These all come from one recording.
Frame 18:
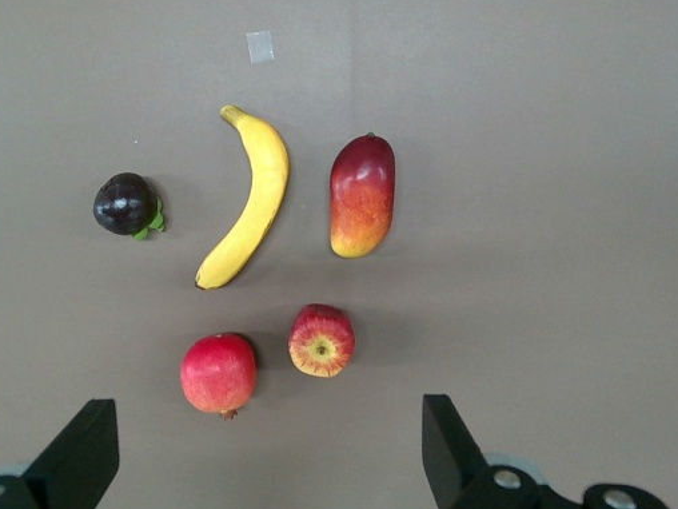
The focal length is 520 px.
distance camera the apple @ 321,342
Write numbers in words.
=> five hundred four millimetres
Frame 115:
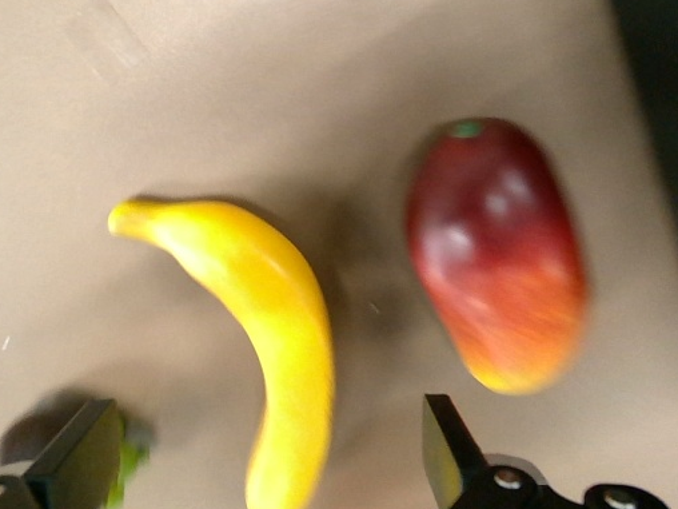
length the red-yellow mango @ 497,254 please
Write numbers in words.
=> one hundred fifteen millimetres
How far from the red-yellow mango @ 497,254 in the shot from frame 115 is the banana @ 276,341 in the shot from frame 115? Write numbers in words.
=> ninety-nine millimetres
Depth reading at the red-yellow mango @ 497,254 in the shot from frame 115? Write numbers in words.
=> one hundred eighty-one millimetres
